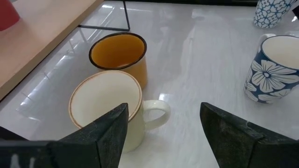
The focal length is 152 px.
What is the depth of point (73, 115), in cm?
18.5
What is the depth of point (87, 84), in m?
0.215
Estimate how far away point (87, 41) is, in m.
0.494
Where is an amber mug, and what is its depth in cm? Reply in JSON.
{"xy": [118, 53], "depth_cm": 35.0}
